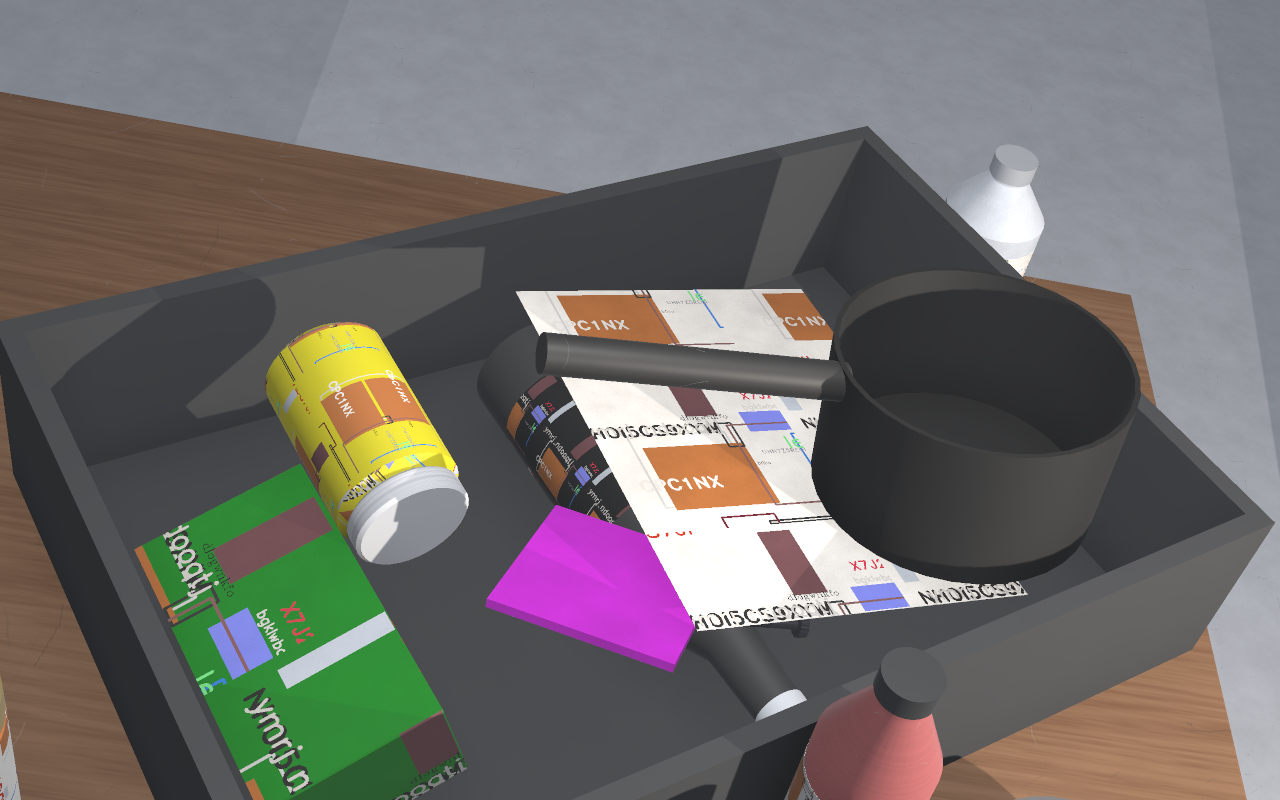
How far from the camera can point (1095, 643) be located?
92.9 cm

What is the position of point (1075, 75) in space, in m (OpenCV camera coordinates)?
(0.806, -0.600, 3.071)

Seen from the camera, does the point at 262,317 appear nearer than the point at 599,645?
No

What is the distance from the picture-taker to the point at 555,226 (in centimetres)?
105.3

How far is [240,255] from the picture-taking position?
1.142 meters

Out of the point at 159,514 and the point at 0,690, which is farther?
the point at 159,514

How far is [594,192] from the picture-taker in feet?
3.486

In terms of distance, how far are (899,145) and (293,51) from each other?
101.6 centimetres

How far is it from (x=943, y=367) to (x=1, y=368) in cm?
54.8

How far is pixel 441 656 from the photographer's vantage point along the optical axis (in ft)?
3.044

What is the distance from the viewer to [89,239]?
3.700ft

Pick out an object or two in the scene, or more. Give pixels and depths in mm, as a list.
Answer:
- tile [596,589]: 865 mm
- jar [366,442]: 849 mm

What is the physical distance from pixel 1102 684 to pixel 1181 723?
0.053m

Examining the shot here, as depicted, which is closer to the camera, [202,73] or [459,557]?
[459,557]

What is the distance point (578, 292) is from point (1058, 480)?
34.2 centimetres

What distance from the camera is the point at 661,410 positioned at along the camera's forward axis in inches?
38.75

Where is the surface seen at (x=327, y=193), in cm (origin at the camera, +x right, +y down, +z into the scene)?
(-22.7, -15.0, 120.6)

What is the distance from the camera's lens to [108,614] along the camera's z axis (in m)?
0.814
